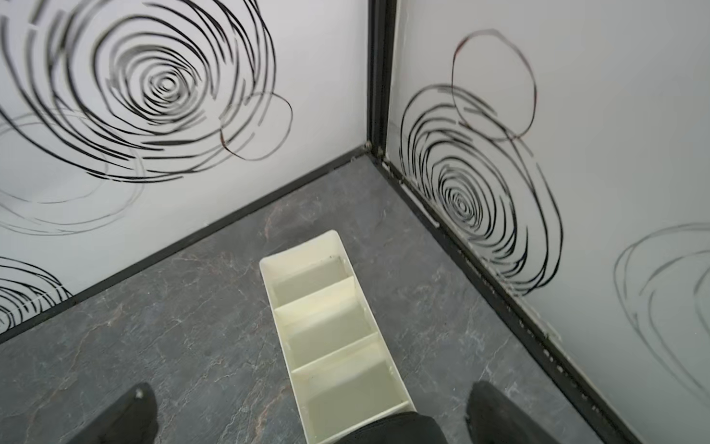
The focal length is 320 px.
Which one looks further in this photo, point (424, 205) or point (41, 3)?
point (424, 205)

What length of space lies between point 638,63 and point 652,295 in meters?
0.193

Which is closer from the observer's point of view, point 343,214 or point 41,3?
point 41,3

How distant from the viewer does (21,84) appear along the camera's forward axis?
0.295m

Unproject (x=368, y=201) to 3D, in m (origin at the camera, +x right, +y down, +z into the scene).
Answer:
(0.019, -0.032, 0.533)

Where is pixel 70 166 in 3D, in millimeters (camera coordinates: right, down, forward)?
(-362, -66, 371)

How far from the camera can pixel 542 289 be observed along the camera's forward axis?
0.437 metres

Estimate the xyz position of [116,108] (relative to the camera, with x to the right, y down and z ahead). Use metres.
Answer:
(-0.292, -0.129, 0.361)

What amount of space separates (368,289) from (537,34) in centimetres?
33.3

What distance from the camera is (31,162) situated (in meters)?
0.343

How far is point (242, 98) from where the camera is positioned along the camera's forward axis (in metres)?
0.453

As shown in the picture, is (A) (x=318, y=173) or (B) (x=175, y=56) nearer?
(B) (x=175, y=56)

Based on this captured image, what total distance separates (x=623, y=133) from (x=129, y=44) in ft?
1.610

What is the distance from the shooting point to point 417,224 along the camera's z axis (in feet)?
1.600

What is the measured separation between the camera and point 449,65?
1.412 feet

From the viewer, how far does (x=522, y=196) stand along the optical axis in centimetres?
41.1

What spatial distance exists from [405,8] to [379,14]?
3.7cm

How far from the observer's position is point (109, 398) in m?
0.426

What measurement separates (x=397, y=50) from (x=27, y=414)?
0.731 meters

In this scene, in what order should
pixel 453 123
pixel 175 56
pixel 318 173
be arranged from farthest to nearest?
1. pixel 318 173
2. pixel 453 123
3. pixel 175 56

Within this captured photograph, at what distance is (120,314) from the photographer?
1.604 ft

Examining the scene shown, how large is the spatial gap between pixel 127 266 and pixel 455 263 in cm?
52.3

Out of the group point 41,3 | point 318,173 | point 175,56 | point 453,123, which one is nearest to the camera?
point 41,3
